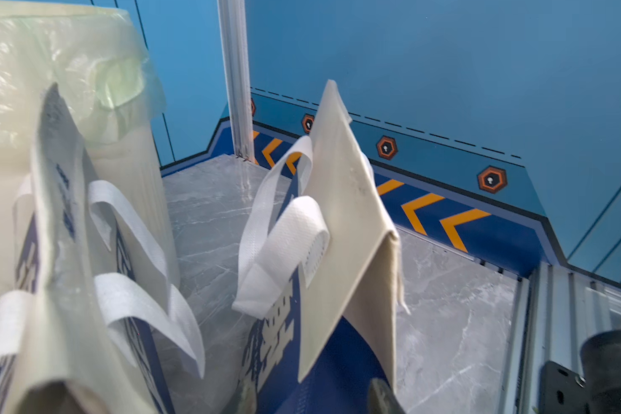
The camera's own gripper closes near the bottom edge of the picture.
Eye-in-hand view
**What distance along the pointing axis separates the jaws from the white looped handle located at (x=273, y=251)? No need to be exact.**
77 mm

**Gripper-to-white looped handle located at (x=273, y=251) alignment offset, please. No need to be exact.**
Left: 23 mm, up: 8 mm

